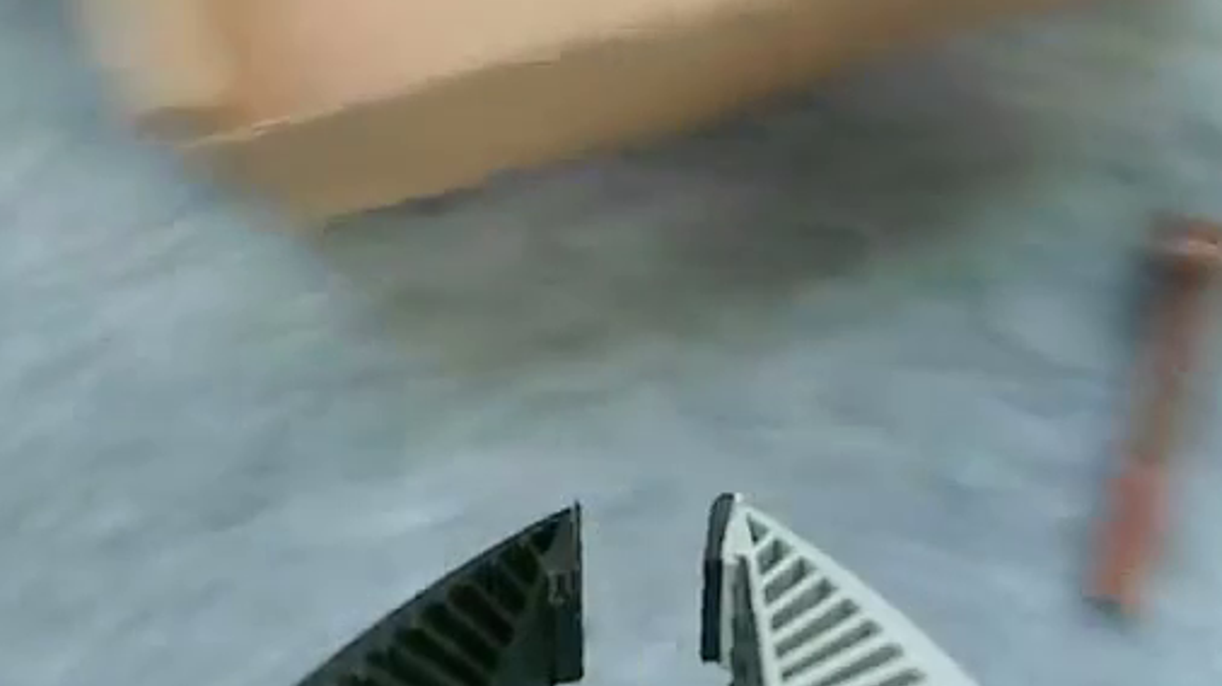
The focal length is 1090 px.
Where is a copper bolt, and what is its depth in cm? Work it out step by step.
Location: (1199, 254)
Endpoints: (1133, 609), (1204, 220)
Span in pixels = √((1204 − 1133)² + (609 − 220)²) = 395 px
Physical span ≈ 7.1 cm
Distance = focal length × physical span ÷ span in pixels = 1090 × 7.1 ÷ 395 = 19.6 cm
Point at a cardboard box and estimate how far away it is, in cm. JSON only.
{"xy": [365, 1], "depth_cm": 20.5}
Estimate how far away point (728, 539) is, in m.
0.120
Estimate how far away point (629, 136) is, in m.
0.202
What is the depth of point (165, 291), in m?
0.205
